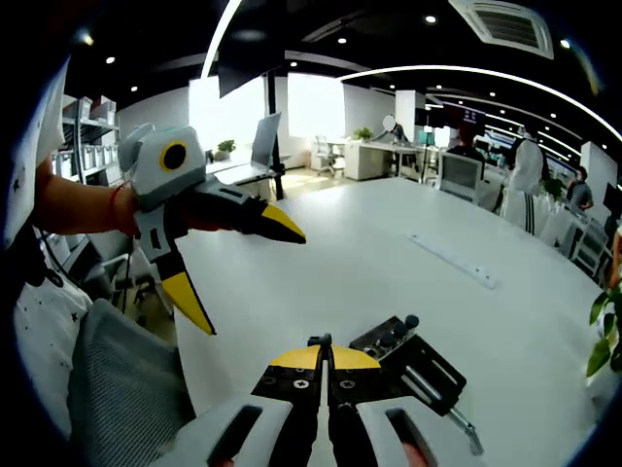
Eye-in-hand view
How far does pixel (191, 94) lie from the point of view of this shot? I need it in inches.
approximately 100.0 inches
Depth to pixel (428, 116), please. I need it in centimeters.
approximately 281.1 centimeters
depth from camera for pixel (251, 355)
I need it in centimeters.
approximately 26.0 centimeters
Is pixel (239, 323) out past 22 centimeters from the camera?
yes
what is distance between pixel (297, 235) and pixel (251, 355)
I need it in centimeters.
approximately 19.4 centimeters
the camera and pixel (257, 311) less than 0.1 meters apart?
no
